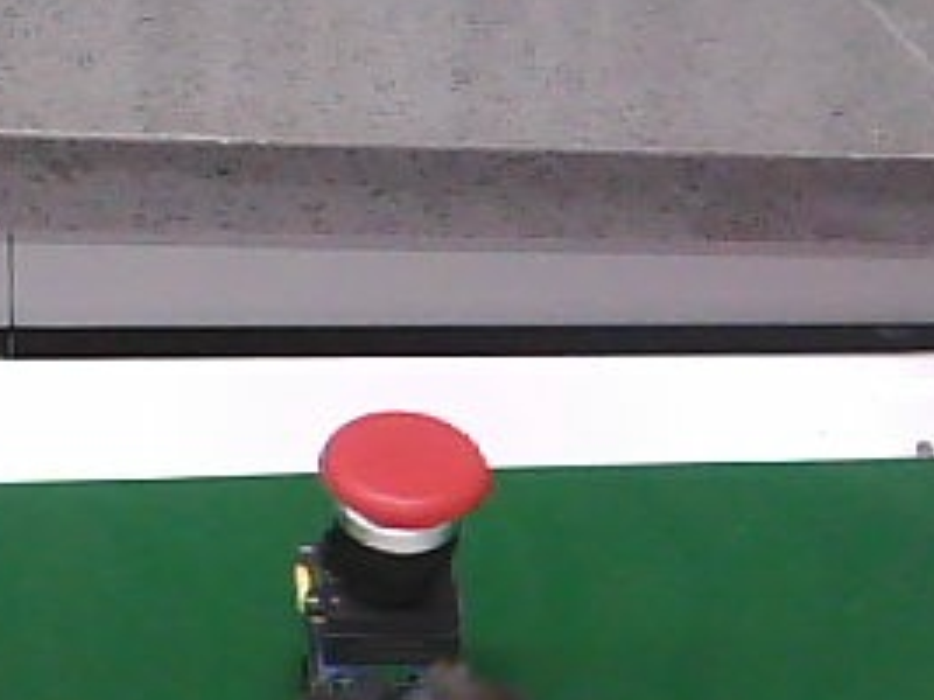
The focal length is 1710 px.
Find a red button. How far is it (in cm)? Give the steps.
Position in the image: (407, 470)
Opposite edges: (323, 472), (491, 472)
Size in pixels = 491 - 323 = 168 px
Physical size: about 3.8 cm
Distance from the camera = focal length * physical size / size in pixels = 1710 * 3.8 / 168 = 38.7 cm
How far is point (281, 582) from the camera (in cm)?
45.2
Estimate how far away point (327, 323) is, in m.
0.669
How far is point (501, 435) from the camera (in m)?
0.637
